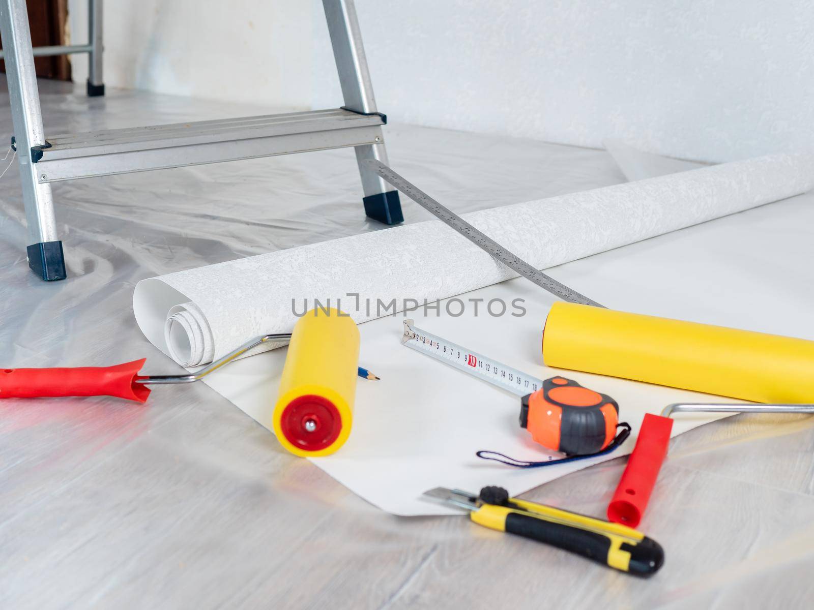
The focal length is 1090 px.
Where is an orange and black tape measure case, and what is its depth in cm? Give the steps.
Location: (570, 417)
Edges: (521, 406), (615, 429)
Size in pixels = sqrt((615 - 521)^2 + (429 - 406)^2) = 97 px
Physical size: about 7.1 cm
Depth = focal length * physical size / size in pixels = 1090 * 7.1 / 97 = 79.8 cm
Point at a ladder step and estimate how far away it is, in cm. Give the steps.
Location: (203, 142)
Edges: (36, 162), (383, 120)
Size in pixels = sqrt((383 - 36)^2 + (162 - 120)^2) = 350 px
Physical size: about 38.7 cm
Depth = focal length * physical size / size in pixels = 1090 * 38.7 / 350 = 120.5 cm
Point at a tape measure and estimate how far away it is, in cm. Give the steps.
Location: (540, 401)
Edges: (405, 331), (618, 445)
Size in pixels = sqrt((618 - 405)^2 + (445 - 331)^2) = 242 px
Physical size: about 17.8 cm
Depth = focal length * physical size / size in pixels = 1090 * 17.8 / 242 = 80.2 cm
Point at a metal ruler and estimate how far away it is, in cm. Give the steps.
Location: (478, 237)
Edges: (365, 160), (601, 307)
Size in pixels = sqrt((601 - 365)^2 + (307 - 160)^2) = 278 px
Physical size: about 28.8 cm
Depth = focal length * physical size / size in pixels = 1090 * 28.8 / 278 = 112.9 cm
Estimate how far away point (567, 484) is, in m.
0.79
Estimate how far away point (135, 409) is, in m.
0.88
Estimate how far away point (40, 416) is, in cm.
86.3
